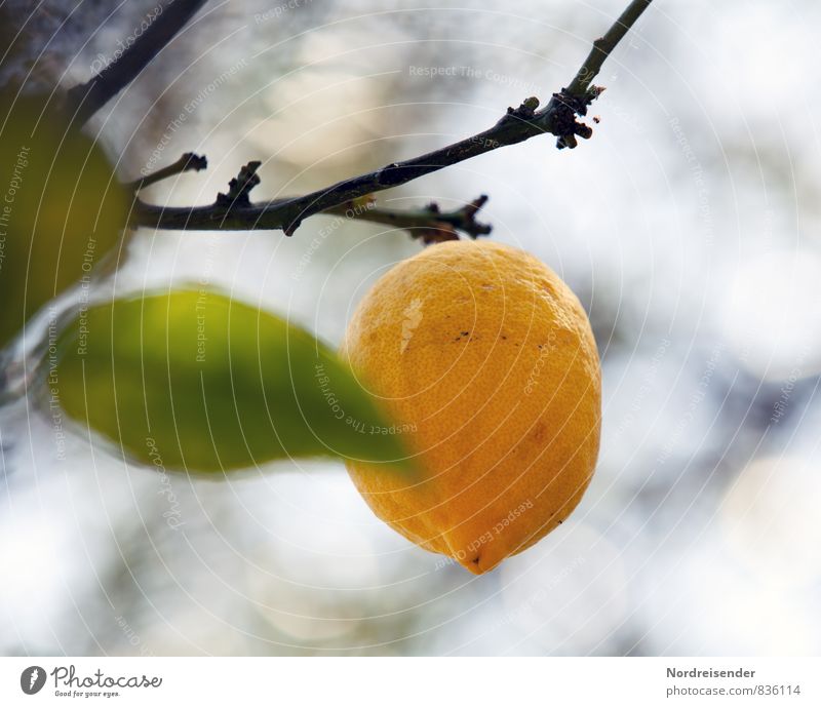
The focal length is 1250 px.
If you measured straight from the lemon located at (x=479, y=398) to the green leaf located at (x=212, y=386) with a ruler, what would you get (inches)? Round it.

Estimated: 4 inches.

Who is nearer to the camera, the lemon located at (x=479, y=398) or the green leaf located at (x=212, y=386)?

Should be the green leaf.

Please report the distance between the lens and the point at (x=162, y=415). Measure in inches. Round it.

It's roughly 10 inches from the lens.

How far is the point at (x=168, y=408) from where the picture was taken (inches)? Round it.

10 inches, roughly.

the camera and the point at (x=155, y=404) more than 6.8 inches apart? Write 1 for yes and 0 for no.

1

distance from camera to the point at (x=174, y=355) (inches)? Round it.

The point at (x=174, y=355) sits about 10 inches away.

